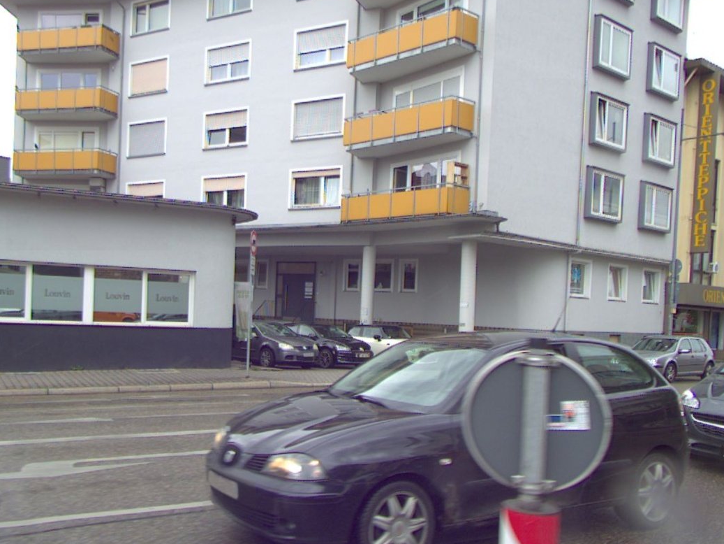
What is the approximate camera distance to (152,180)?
31603 millimetres

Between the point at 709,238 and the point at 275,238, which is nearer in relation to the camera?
the point at 275,238

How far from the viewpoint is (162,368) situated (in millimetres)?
16089

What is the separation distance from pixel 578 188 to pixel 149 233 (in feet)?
56.8

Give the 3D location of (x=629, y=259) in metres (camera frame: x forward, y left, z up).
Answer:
(31.02, -11.04, 0.44)

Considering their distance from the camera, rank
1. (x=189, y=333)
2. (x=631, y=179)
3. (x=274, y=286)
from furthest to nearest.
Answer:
(x=274, y=286), (x=631, y=179), (x=189, y=333)

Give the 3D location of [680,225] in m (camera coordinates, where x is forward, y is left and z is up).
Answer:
(33.78, -14.14, 1.91)

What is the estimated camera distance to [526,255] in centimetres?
2723

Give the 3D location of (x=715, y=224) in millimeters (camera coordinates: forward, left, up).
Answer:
(36530, -16885, 2075)

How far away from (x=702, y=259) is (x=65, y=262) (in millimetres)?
31255

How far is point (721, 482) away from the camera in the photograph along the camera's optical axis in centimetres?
758

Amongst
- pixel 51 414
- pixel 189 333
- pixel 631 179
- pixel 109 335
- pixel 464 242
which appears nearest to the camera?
pixel 51 414

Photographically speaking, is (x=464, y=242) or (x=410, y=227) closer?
(x=464, y=242)

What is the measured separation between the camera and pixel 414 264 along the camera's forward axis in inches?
1215

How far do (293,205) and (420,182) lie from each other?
5507mm

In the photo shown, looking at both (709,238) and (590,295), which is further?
(709,238)

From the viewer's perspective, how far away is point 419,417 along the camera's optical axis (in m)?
4.45

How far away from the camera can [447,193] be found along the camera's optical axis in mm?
23728

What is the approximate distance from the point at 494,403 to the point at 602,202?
2795 cm

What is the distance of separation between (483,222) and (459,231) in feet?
2.66

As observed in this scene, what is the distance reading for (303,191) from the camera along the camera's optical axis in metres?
29.0

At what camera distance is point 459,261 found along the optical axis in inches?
963

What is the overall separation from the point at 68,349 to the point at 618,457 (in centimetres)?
1397
